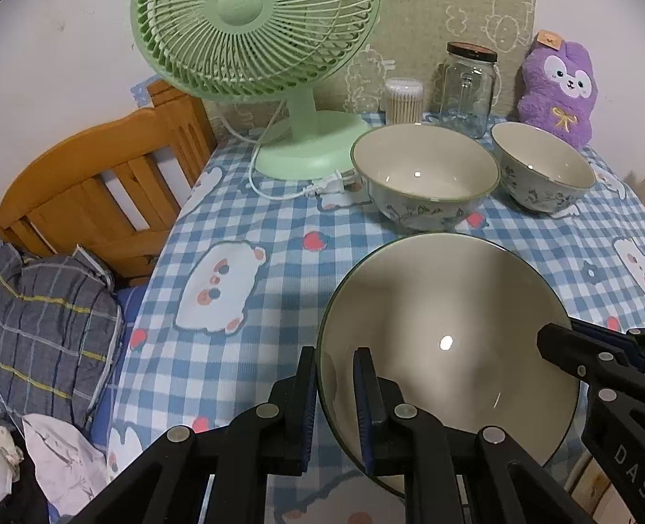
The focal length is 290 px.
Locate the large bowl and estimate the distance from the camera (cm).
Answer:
(448, 342), 14.5 cm

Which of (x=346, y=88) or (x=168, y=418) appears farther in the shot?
(x=346, y=88)

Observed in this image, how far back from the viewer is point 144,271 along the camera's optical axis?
28.28 inches

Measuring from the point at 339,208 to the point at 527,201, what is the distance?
7.69 inches

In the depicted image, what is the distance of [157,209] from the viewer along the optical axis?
1.813 ft

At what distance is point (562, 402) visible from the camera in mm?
87

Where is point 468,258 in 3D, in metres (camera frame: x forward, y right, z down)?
(0.139, 0.076, -0.003)

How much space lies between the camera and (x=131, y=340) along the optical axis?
0.224 metres

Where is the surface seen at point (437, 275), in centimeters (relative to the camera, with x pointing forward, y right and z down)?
(14.3, 6.0, 0.7)

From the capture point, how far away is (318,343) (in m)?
0.111

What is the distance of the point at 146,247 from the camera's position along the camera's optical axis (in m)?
0.646

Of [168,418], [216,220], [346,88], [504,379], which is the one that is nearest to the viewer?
[504,379]

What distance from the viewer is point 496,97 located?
1.255 feet

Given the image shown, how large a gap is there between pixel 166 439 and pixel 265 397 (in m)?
0.131

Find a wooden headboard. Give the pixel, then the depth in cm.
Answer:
(98, 195), 50.9 cm

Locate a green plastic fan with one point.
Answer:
(254, 25)

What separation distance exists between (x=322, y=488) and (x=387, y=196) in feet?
0.664

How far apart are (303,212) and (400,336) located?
0.612 ft

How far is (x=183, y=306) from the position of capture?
237 millimetres

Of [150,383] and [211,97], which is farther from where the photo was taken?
[211,97]
